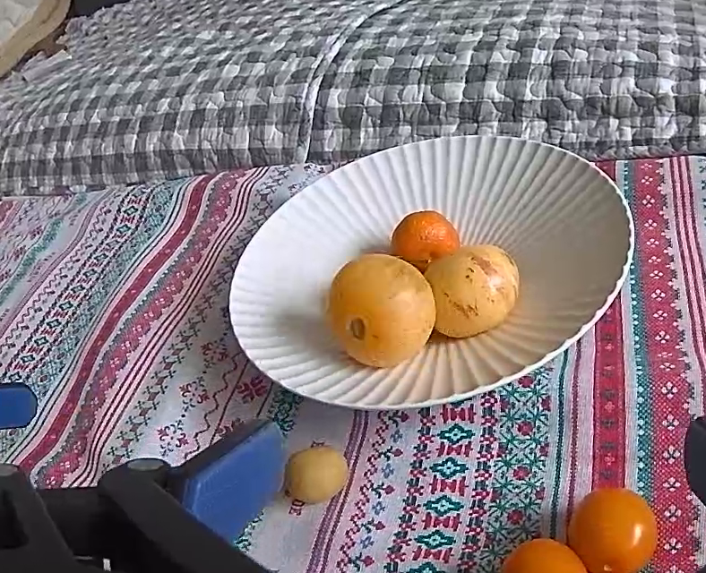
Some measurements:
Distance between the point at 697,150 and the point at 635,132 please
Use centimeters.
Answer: 4.3cm
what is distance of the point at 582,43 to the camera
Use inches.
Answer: 17.4in
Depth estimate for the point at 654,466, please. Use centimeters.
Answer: 24.8cm
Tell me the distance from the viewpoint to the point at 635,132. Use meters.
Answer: 0.391m
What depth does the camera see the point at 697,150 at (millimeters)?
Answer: 365mm
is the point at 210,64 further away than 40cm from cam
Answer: yes
